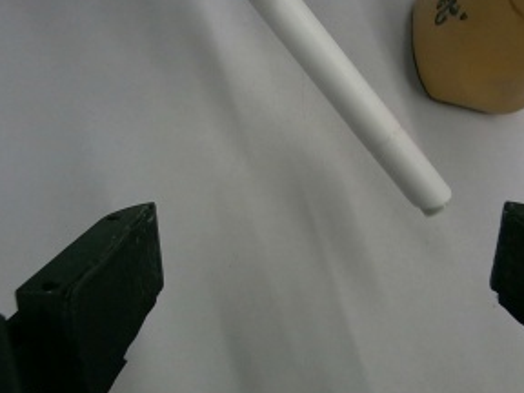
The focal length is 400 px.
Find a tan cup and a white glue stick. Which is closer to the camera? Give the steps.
Tan cup: pixel (512, 31), depth: about 15.0 cm
White glue stick: pixel (275, 0), depth: about 11.4 cm
Comparison: 11.4 < 15.0
Answer: white glue stick
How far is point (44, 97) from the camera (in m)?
0.142
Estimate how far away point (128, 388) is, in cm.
12.3
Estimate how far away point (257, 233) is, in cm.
15.1
